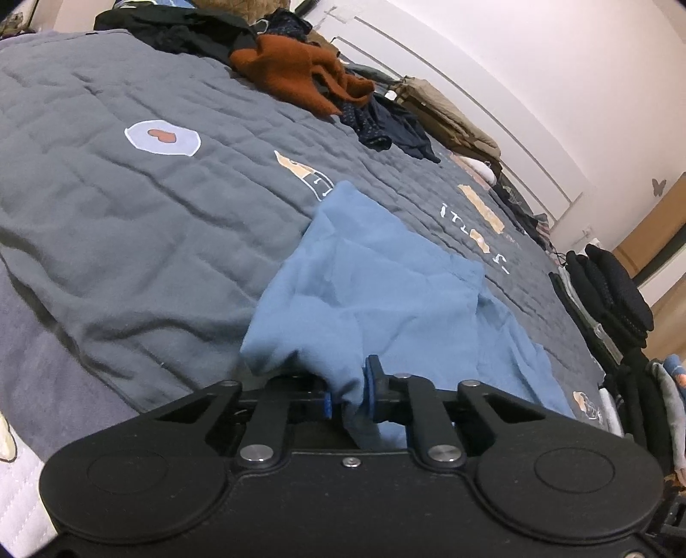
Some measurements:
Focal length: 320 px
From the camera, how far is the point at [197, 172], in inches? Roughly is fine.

8

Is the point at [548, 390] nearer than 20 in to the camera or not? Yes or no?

yes

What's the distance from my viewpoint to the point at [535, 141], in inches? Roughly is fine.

59

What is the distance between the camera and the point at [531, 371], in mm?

291

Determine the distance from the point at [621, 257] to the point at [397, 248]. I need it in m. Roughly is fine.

2.18

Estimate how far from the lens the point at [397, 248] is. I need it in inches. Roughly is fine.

10

